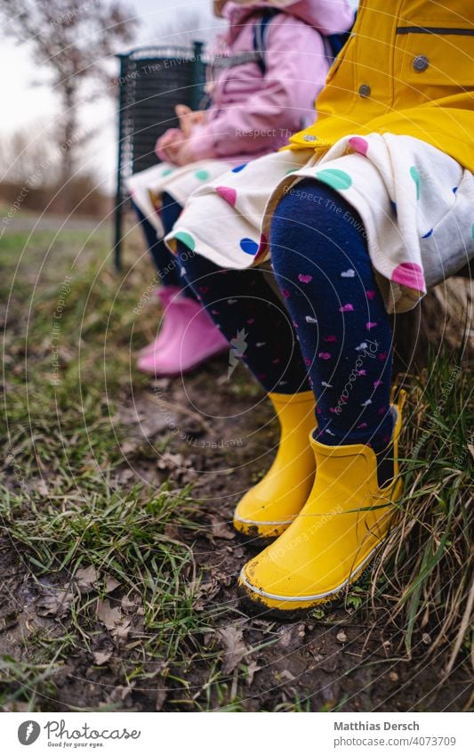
Measure the width of the pink rubber boot at (x=183, y=340) from the image. Give it in cm. A rough figure will do. Don't use digits. Answer: eight centimetres
Quick check: width of the yellow rubber boot at (x=326, y=532) in cm? A rough figure will do. Don't use digits. Answer: seven centimetres
Tell me how long the yellow rubber boot at (x=326, y=532) is, end to end. Give it in cm. A rough figure will do. Don't use digits. Answer: twenty-two centimetres
